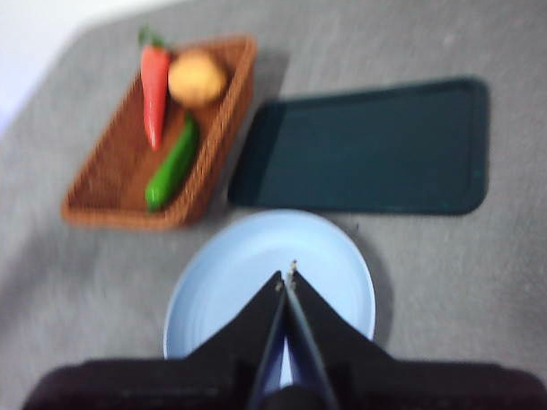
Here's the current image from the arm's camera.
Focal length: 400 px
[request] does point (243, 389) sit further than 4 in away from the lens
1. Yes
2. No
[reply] 2
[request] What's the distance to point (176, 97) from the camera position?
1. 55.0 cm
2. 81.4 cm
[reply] 1
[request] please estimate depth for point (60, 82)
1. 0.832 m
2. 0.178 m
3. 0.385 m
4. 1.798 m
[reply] 1
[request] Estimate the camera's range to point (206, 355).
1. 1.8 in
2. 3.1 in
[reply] 2
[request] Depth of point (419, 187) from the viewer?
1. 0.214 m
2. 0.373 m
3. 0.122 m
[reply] 2
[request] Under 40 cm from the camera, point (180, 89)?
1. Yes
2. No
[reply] 2
